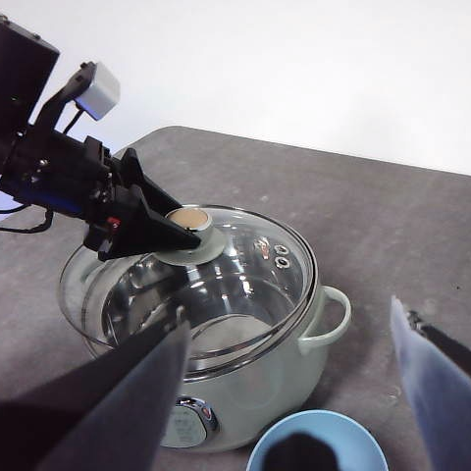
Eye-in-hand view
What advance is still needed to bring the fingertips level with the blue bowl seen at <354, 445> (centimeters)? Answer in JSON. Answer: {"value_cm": 19.0}
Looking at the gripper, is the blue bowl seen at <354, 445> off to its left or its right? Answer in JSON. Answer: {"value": "right"}
